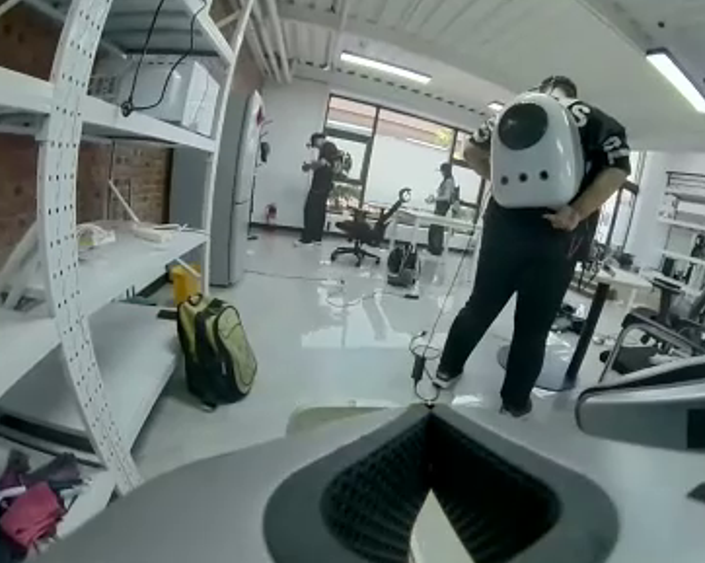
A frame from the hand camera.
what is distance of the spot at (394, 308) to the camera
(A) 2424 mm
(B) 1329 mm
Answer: A
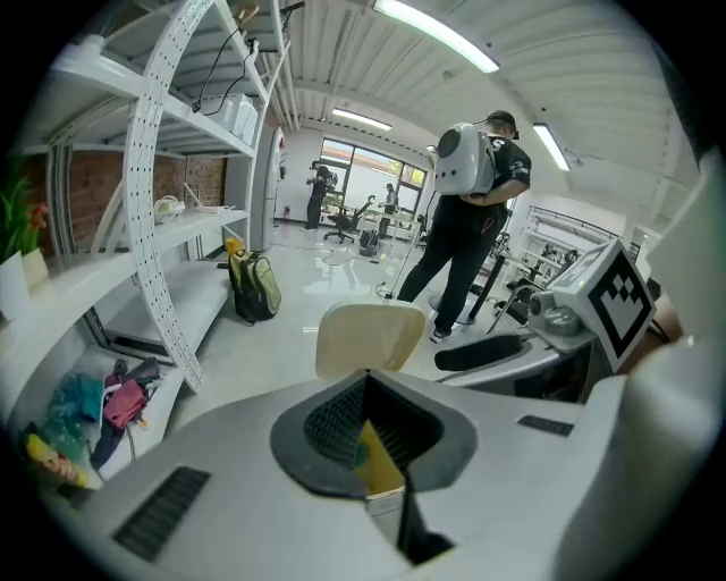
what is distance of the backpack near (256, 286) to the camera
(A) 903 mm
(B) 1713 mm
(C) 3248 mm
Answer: A
